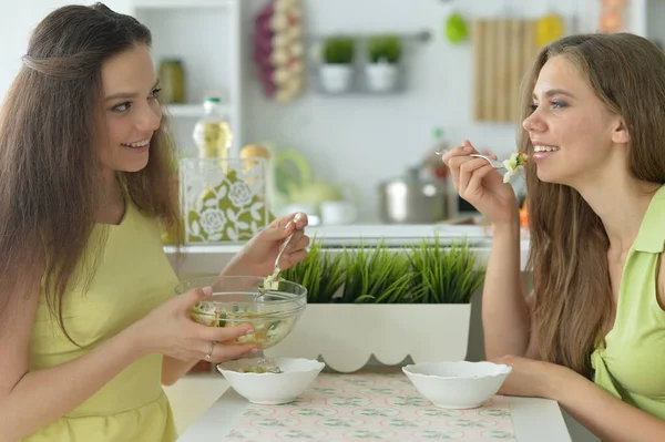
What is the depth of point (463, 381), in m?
1.402
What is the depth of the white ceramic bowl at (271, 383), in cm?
144.4
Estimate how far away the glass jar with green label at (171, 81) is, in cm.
433.6
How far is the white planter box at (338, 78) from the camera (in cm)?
439.8
